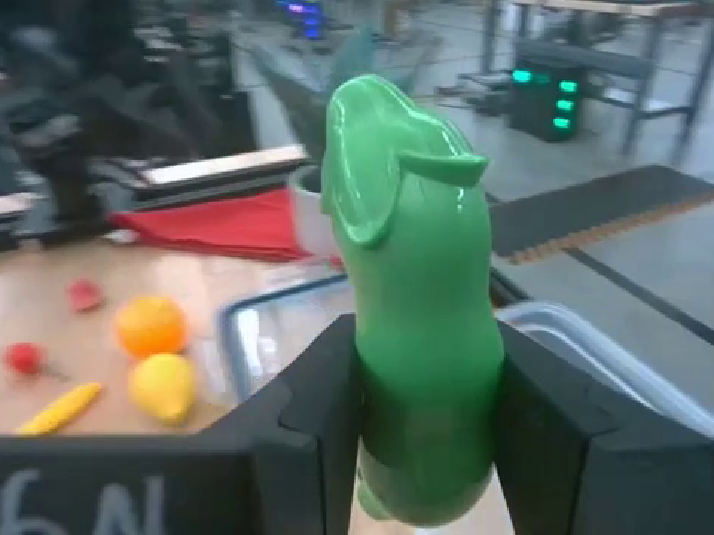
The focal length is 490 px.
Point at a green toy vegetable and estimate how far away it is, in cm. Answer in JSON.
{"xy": [402, 170], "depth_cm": 8.0}
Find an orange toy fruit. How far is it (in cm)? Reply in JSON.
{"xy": [150, 318], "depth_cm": 38.5}
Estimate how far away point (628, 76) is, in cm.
275.9
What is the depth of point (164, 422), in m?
0.346
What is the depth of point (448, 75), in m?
4.144
